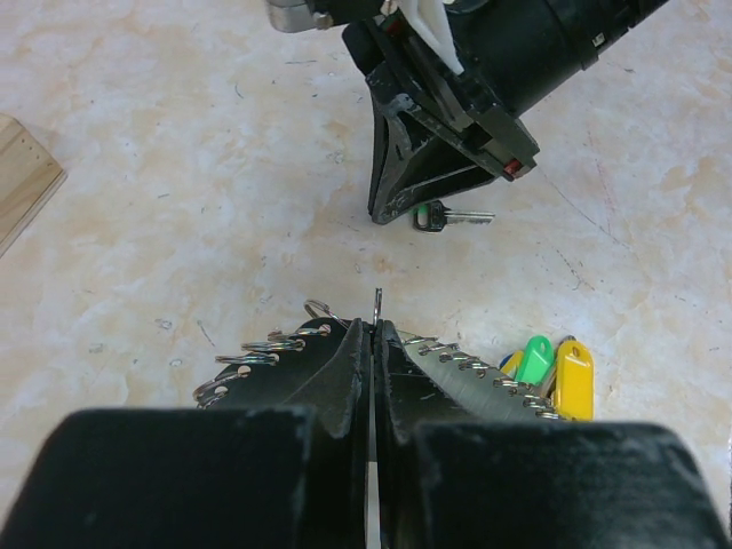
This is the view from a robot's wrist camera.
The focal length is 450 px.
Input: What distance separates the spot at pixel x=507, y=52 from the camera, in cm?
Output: 17.2 centimetres.
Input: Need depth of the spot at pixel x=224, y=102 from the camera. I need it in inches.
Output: 13.1 inches.
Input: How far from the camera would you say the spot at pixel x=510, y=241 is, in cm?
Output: 28.2 centimetres.
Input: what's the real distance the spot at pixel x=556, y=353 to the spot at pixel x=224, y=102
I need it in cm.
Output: 28.7 centimetres.
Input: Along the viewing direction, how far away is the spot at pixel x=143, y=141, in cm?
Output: 31.5 centimetres.
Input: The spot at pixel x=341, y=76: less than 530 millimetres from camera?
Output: Yes.
